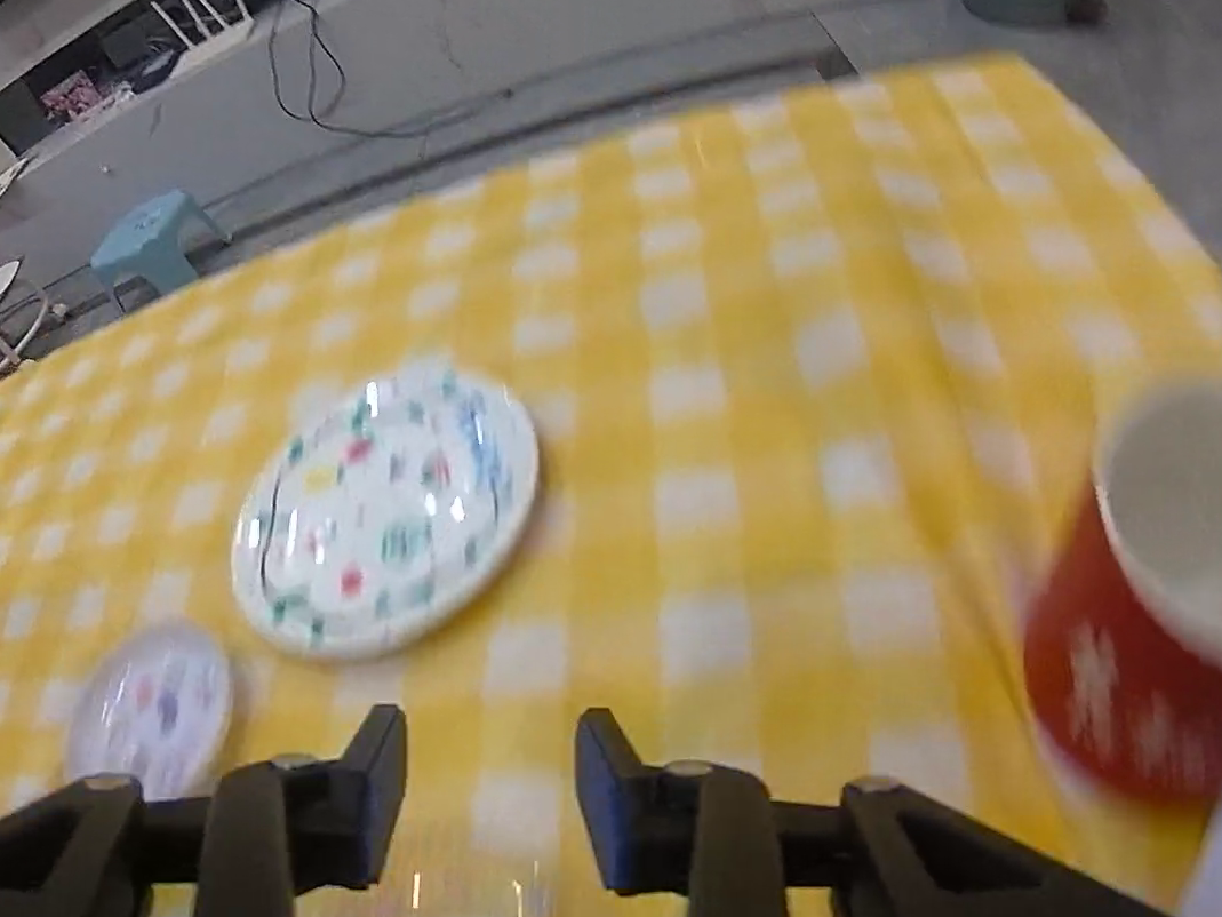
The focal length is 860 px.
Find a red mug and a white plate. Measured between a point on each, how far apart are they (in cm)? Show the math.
Red mug: at (1213, 576), depth ≈ 14.6 cm
White plate: at (393, 504), depth ≈ 35.9 cm
Offset in the image plane ≈ 20.9 cm
Depth offset = 35.9 − 14.6 = 21.3 cm
Distance = √(offset in the image plane² + depth offset²) = √(20.9² + 21.3²) = 29.8 cm
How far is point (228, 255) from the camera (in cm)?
155.1
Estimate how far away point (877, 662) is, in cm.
24.4
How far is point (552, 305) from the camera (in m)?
0.404
